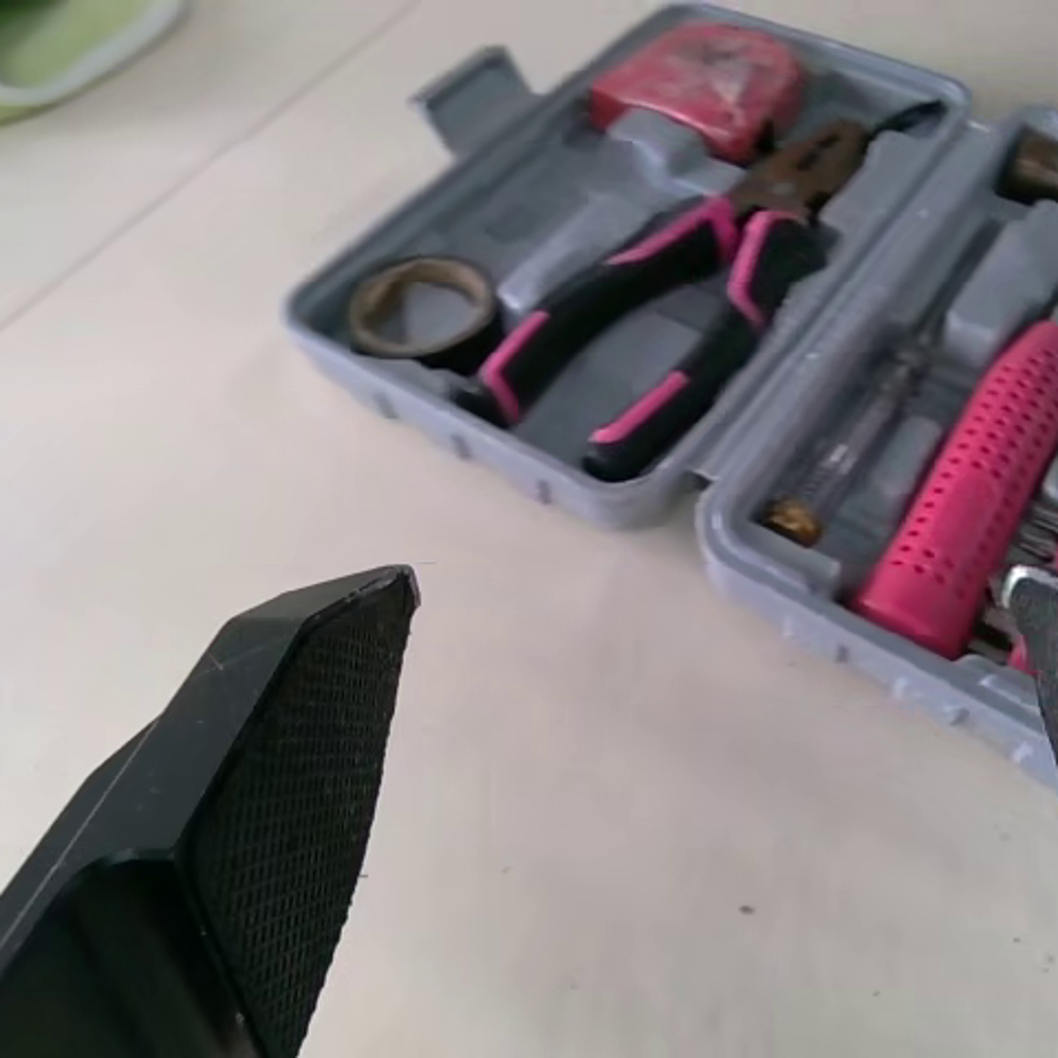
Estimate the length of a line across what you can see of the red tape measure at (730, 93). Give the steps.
Physical size ≈ 6.1 cm
Edge pixels: (618, 65), (793, 109)
Apparent size = √((793 − 618)² + (109 − 65)²) = 180 px
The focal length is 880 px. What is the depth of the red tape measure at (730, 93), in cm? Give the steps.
Depth = focal length × physical size ÷ apparent size = 880 × 6.1 ÷ 180 = 29.8 cm
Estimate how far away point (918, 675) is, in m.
0.170
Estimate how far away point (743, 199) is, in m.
0.254
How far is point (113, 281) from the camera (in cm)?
26.7
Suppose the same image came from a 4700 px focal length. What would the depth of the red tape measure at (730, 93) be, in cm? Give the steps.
Depth = focal length × physical size ÷ apparent size = 4700 × 6.1 ÷ 180 = 159.3 cm
